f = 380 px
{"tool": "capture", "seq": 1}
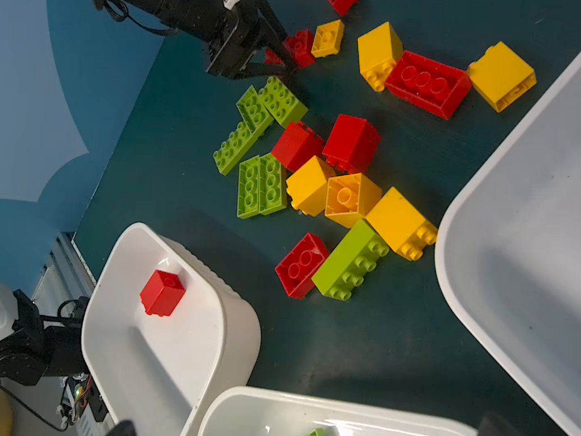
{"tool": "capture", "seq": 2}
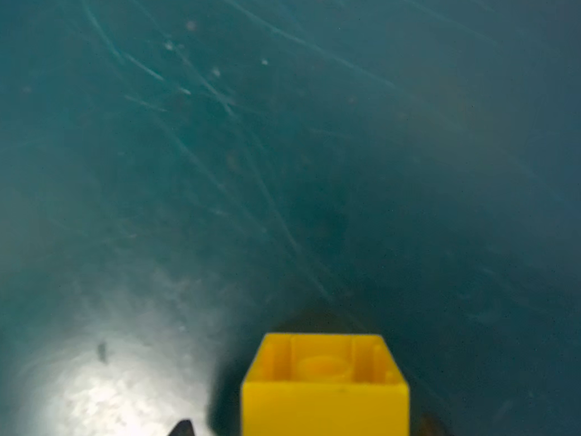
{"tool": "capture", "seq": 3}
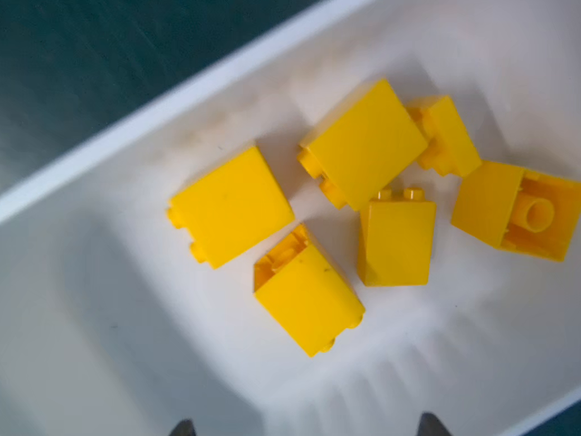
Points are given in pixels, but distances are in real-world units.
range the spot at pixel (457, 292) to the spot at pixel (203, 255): 13.6 centimeters
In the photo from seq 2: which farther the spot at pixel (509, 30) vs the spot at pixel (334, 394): the spot at pixel (509, 30)
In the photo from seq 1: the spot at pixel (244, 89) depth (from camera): 50.4 centimeters
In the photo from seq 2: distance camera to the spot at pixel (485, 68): 9.8 centimeters
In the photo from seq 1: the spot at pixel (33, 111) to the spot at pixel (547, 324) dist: 79.0 centimeters
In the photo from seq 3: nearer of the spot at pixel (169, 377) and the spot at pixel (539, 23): the spot at pixel (539, 23)
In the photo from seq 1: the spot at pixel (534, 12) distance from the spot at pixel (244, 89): 33.0 centimeters
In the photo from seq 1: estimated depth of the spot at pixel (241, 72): 40.4 centimeters
